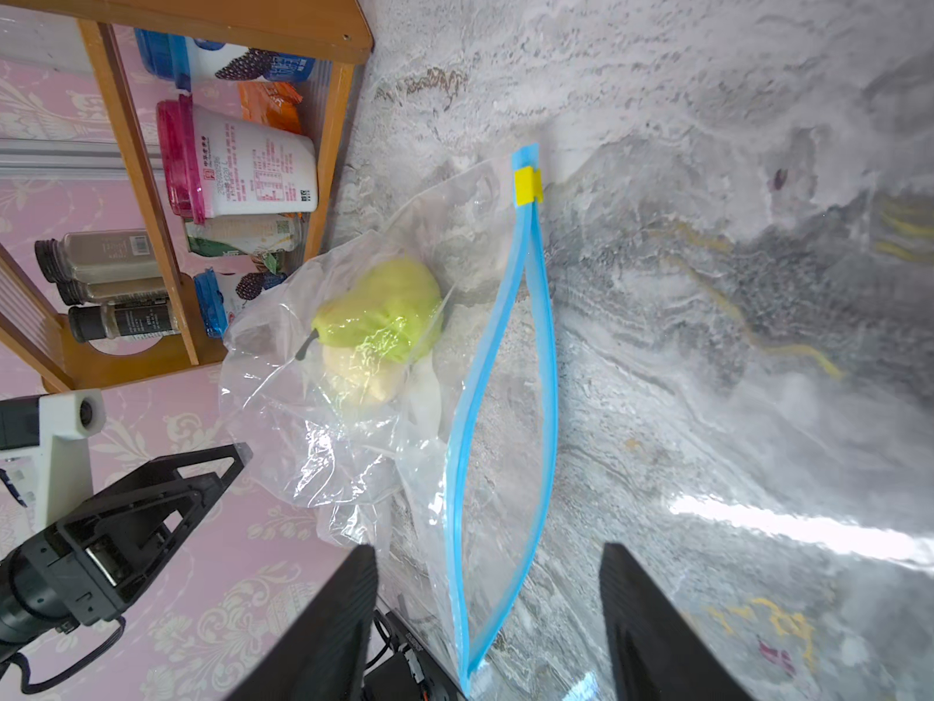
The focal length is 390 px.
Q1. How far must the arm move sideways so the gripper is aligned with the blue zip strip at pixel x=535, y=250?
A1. right: 2.3 centimeters

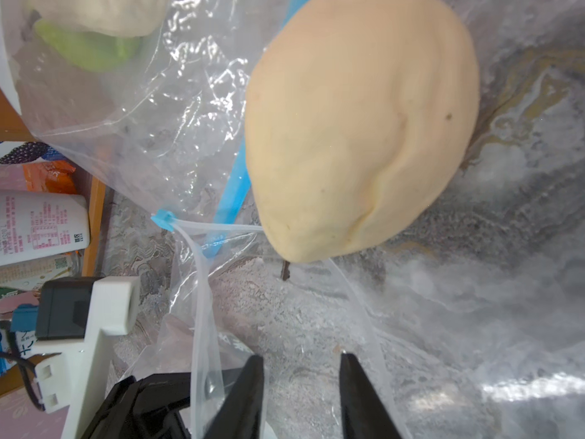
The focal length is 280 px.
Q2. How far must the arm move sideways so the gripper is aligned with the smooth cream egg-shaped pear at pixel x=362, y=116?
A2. right: 1.6 centimeters

